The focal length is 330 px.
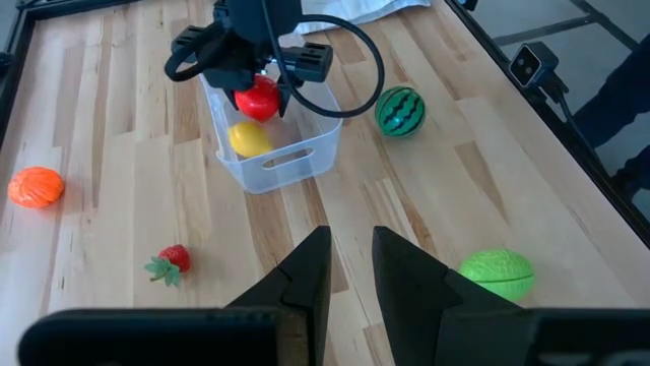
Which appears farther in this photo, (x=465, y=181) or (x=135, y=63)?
(x=135, y=63)

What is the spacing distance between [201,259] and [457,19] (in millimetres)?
542

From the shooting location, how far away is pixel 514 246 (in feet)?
1.162

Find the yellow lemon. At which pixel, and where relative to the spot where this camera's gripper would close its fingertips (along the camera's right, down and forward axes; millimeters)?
(250,137), offset (-100, -76, 272)

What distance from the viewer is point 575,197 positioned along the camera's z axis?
0.379 m

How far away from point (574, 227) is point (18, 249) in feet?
2.082

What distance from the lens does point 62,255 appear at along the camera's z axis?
372 millimetres

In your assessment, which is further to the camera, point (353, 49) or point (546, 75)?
point (353, 49)

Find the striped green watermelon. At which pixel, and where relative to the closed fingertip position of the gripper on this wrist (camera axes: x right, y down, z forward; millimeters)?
(400, 112), offset (78, -108, 286)

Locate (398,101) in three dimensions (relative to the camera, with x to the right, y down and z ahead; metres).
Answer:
(0.085, -0.103, 0.395)

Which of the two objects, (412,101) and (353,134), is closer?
(412,101)

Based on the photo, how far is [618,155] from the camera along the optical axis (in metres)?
0.414

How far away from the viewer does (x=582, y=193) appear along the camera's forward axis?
38.1 centimetres

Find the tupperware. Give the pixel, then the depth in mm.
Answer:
[295,162], 364 mm

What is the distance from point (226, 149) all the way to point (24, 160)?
0.285 m

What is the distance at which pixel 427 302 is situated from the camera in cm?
6.5

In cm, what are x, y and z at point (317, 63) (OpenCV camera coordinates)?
(-1.0, -12.4, 33.2)

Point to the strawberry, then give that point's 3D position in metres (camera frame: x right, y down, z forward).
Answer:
(169, 261), at (-0.161, 0.076, 0.333)

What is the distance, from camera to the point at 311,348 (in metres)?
0.051

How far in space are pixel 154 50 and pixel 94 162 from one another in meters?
0.227

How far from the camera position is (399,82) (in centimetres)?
48.2
